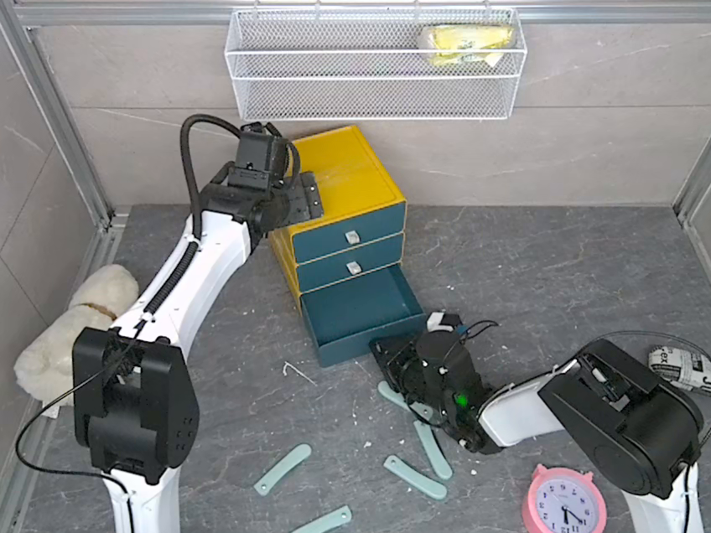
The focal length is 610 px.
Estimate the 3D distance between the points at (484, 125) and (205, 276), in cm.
69.3
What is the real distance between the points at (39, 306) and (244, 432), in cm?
42.6
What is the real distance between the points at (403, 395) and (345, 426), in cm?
10.4
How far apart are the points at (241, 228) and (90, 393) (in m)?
0.22
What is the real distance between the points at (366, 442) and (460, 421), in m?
0.19
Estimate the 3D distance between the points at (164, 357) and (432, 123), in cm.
73.5
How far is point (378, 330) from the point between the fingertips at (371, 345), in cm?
3.9
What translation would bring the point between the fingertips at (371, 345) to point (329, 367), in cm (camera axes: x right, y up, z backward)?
-6.9, -3.7, -1.3
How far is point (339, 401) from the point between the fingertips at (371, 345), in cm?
10.2
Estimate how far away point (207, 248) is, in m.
0.62
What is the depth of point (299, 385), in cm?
98.7
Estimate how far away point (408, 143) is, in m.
1.16
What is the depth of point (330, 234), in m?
0.90
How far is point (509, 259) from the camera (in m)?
1.15
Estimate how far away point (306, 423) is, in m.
0.94
